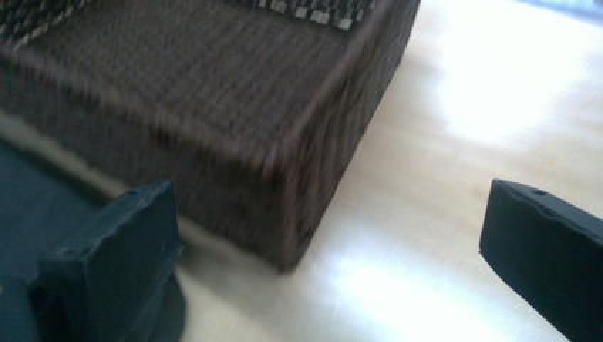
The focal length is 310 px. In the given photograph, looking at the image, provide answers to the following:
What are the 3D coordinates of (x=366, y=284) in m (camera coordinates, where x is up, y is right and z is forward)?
(-0.073, 0.042, 0.198)

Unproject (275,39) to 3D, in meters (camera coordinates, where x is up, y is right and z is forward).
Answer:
(0.132, -0.026, 0.309)

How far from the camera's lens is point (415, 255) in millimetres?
205

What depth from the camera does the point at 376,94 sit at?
24.1 centimetres

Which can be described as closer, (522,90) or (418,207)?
(418,207)

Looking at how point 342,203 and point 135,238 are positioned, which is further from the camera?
point 342,203

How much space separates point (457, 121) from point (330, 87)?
0.584 ft

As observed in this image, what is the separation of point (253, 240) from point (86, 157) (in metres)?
0.16

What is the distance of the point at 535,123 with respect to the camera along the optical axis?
0.850ft

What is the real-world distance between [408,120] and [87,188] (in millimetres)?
270

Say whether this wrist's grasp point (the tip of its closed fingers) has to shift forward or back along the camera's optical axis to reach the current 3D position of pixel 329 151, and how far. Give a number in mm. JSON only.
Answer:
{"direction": "forward", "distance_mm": 56}

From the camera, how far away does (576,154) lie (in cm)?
24.1

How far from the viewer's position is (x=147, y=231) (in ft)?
0.23

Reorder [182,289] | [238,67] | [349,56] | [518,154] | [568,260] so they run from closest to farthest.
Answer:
[568,260] → [349,56] → [182,289] → [518,154] → [238,67]

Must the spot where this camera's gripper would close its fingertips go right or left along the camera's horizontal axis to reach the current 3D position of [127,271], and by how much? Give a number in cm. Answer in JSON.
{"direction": "left", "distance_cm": 4.5}

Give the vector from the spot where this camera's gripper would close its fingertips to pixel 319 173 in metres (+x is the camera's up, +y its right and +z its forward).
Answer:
(0.005, 0.001, 0.051)

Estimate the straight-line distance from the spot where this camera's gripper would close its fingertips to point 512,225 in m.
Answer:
0.06

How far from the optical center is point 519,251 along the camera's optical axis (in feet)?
0.24

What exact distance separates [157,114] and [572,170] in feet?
0.94

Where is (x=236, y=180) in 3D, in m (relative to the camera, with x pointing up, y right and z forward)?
(-0.004, -0.027, 0.130)

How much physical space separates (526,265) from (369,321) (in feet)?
0.44

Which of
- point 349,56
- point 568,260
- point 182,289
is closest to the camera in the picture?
point 568,260

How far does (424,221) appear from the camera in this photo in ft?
0.71

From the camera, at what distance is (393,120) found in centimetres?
26.7

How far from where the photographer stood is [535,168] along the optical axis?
0.773ft

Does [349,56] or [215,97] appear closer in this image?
[349,56]

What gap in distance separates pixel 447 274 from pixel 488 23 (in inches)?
11.25
